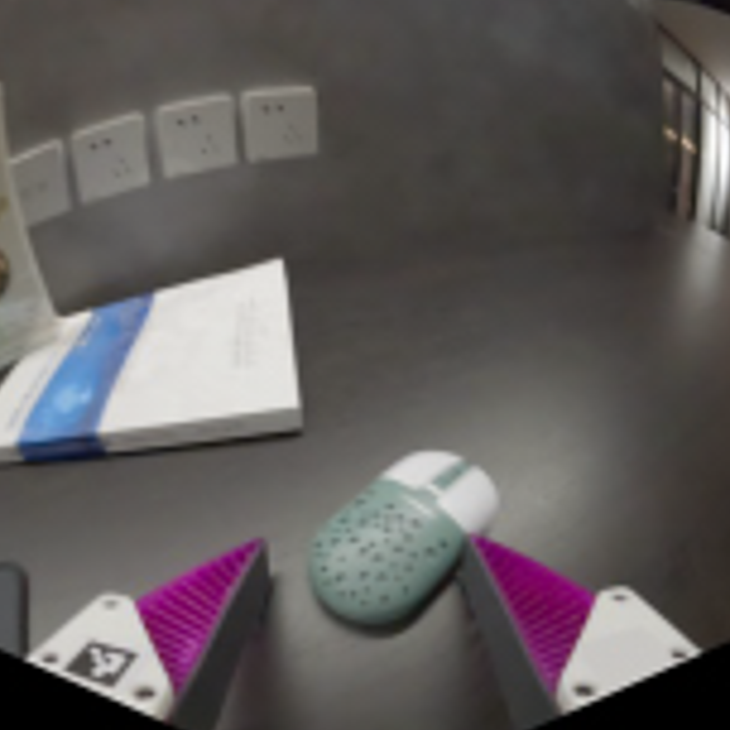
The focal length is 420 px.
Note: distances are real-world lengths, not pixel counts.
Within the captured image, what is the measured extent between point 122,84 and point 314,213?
30.1 centimetres

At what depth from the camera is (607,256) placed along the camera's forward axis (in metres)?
0.608

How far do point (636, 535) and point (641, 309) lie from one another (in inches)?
13.78

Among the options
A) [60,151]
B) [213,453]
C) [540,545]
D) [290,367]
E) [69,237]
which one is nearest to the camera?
[540,545]

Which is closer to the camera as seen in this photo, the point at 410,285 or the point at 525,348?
the point at 525,348

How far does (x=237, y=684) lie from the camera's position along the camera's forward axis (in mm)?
134

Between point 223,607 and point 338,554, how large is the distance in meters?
0.065

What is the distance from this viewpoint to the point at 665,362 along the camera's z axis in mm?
337

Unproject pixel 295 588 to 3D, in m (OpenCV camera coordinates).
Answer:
(-0.033, 0.106, 0.179)

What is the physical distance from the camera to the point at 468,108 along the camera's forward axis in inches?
20.42

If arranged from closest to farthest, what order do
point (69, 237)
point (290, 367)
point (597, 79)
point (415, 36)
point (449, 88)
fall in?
1. point (290, 367)
2. point (69, 237)
3. point (415, 36)
4. point (449, 88)
5. point (597, 79)

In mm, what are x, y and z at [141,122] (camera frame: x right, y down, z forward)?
(-244, -273, 358)

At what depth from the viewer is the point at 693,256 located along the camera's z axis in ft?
2.263

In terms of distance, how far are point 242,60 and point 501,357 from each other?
433 millimetres

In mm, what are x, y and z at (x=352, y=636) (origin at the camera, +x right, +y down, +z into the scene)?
(-5, 120, 158)

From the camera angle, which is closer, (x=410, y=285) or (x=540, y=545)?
(x=540, y=545)

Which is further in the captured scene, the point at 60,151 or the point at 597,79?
the point at 597,79

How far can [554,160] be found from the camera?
0.625 meters

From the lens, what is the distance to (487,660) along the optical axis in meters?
0.143

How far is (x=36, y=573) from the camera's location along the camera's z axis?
164 mm

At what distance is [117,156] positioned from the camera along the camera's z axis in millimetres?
364

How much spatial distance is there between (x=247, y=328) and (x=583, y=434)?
0.897ft

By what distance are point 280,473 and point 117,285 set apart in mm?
353
